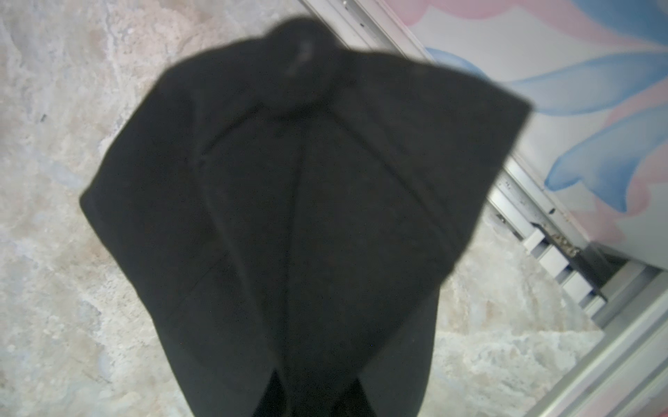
Measured from the camera, the surface at column 578, row 168 is 15.8 cm away.
In camera coordinates, the surface at column 542, row 98 has a depth of 14.3 cm.
Of the surface at column 537, row 132 and the surface at column 498, row 37, the one in front from the camera's view is the surface at column 498, row 37.
The surface at column 550, row 317 is at a depth of 16.6 cm.
The camera is separated from the surface at column 511, row 308 by 16.3 cm.
From where the picture was taken, the surface at column 153, row 236 is about 13.3 cm away.
In the real scene, the surface at column 537, row 132 and the surface at column 578, row 168 are separated by 3.4 cm, point to point.
